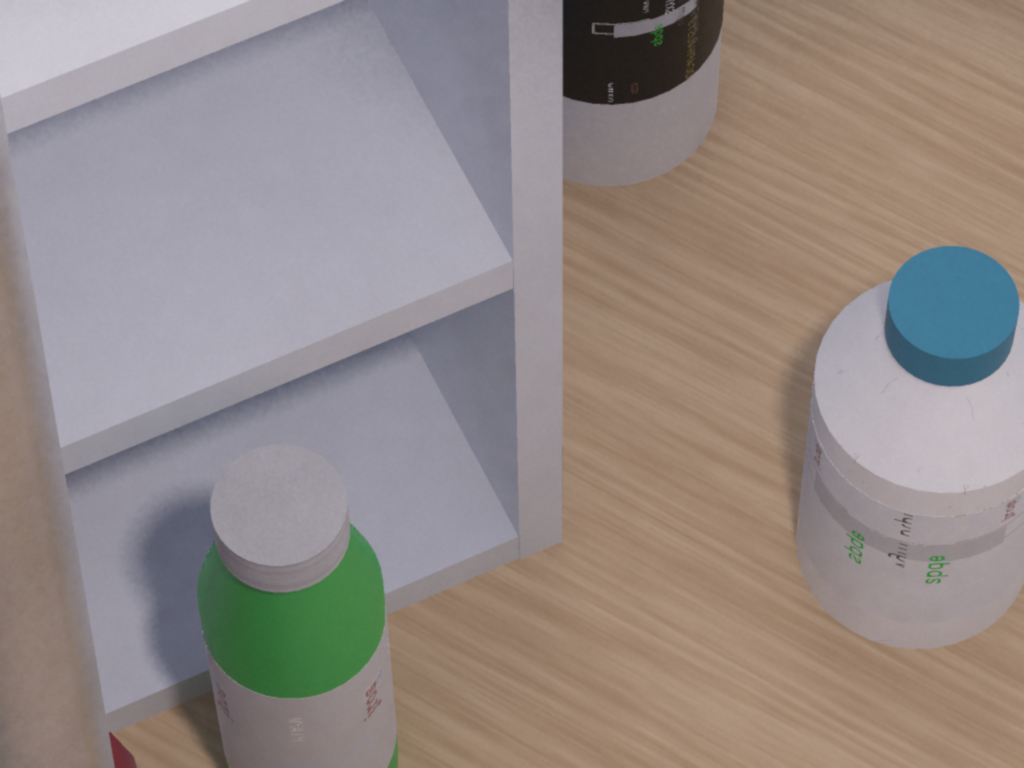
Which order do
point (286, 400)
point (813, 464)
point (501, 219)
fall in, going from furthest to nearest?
point (286, 400) > point (813, 464) > point (501, 219)

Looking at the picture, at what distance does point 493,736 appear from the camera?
98.8 centimetres

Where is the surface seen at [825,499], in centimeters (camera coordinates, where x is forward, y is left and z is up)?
(96.1, -7.6, -2.8)

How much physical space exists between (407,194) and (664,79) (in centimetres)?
15.3

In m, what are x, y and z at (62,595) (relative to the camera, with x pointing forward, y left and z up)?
(0.627, 0.071, -0.033)

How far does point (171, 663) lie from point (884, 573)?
0.178 meters

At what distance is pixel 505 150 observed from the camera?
849 mm

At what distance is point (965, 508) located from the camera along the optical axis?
93.3cm

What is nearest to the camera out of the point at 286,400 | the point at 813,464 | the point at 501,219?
the point at 501,219

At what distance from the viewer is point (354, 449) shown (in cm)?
101.5

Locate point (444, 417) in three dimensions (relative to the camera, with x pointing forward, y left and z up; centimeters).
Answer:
(101.9, 1.7, -0.9)

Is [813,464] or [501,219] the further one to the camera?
[813,464]

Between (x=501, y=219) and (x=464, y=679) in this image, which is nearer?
(x=501, y=219)

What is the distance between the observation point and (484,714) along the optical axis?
99.1 cm

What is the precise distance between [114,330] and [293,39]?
0.086 meters

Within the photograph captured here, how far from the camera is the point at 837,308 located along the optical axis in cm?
104.8

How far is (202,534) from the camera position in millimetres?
1003

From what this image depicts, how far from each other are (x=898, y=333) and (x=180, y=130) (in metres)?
0.170

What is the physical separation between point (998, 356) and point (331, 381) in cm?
19.7

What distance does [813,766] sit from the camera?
38.72 inches

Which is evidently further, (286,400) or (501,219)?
(286,400)

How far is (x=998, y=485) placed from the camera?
928 millimetres

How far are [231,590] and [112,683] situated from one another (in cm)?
11.1
